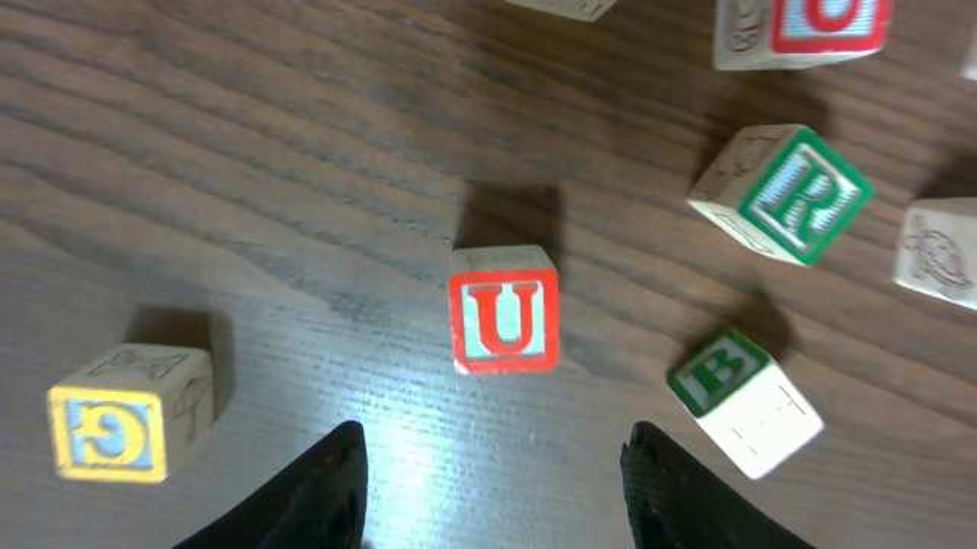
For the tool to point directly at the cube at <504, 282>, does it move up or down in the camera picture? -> Up.
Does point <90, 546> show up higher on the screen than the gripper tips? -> No.
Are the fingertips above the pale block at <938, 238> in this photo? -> No.
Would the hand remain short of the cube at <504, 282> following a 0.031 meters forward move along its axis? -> Yes.
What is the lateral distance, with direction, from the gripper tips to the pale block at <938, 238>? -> 0.141 meters right.
